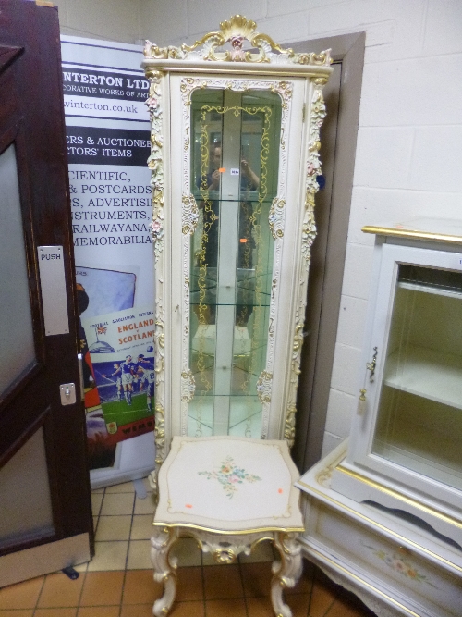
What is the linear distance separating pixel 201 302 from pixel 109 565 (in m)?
1.11

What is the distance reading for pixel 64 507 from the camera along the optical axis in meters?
1.69

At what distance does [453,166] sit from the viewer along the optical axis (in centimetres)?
141

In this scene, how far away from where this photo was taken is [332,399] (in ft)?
6.11

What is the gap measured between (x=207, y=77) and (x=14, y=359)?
111 centimetres

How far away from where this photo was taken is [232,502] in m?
1.44

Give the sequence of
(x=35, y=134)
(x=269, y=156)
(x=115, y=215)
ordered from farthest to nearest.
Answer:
(x=115, y=215) > (x=269, y=156) > (x=35, y=134)

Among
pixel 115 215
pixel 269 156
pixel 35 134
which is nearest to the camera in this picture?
pixel 35 134

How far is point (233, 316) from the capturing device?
1769mm

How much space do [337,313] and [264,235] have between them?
0.43 m

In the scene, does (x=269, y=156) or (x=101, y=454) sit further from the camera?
(x=101, y=454)

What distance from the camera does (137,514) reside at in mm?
2062

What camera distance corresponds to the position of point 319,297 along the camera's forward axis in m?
1.80

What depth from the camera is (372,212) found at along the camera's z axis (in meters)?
1.60

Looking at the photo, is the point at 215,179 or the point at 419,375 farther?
the point at 215,179

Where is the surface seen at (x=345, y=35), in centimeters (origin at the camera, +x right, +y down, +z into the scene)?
(39, -92, 153)

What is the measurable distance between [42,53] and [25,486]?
142 centimetres

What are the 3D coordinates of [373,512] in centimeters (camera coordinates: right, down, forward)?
(44, 64, 140)

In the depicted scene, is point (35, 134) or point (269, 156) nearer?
point (35, 134)

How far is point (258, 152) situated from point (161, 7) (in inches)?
40.8

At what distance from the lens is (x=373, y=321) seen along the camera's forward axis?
1.29 metres

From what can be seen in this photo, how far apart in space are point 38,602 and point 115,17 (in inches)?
97.4

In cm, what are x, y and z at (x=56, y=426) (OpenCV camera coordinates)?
(-62, 42, 159)
